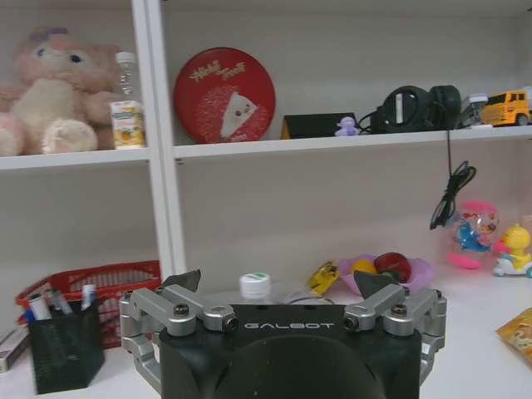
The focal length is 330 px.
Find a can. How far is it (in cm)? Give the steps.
Location: (255, 287)
Opposite edges: (239, 286), (270, 286)
Apparent size = 270 - 239 = 31 px
Physical size ≈ 3.3 cm
Depth = focal length * physical size / apparent size = 330 * 3.3 / 31 = 35.1 cm
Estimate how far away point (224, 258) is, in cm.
77.8
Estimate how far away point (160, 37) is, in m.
0.49
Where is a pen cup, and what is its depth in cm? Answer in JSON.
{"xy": [61, 351], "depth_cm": 46.3}
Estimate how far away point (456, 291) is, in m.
0.71
